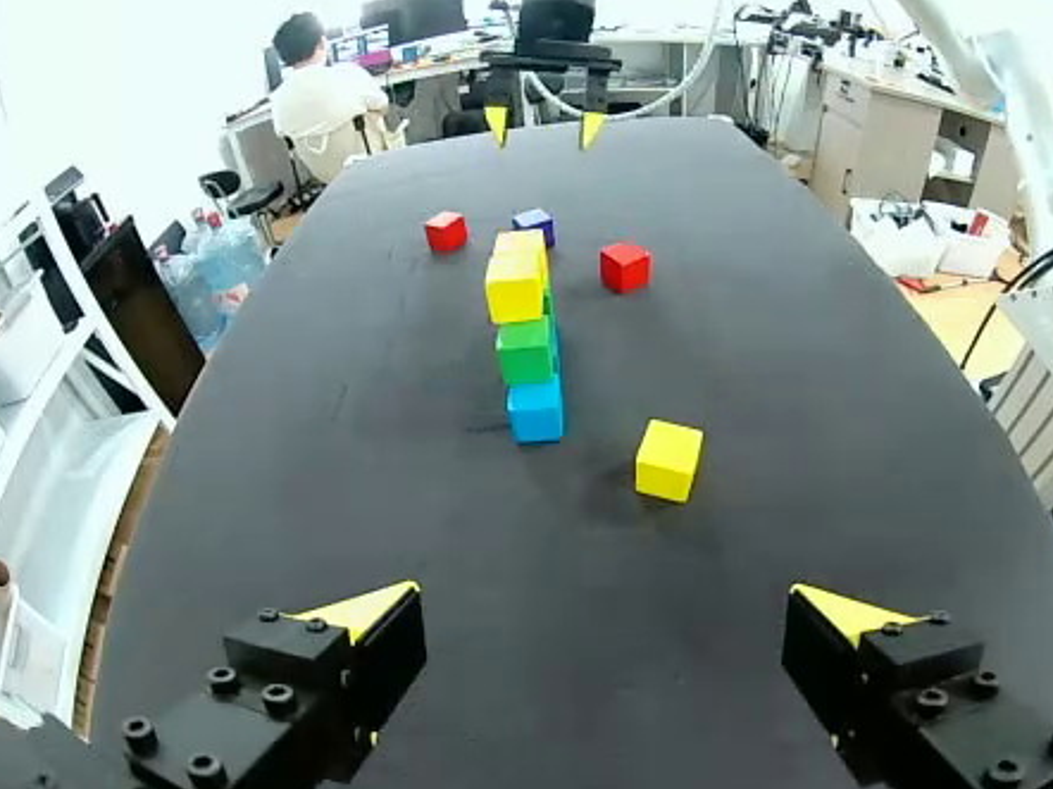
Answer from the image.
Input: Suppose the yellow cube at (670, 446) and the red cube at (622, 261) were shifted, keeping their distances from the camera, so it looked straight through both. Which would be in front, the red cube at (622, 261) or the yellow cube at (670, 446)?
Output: the yellow cube
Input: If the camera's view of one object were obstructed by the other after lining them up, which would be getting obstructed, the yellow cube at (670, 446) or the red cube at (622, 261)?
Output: the red cube
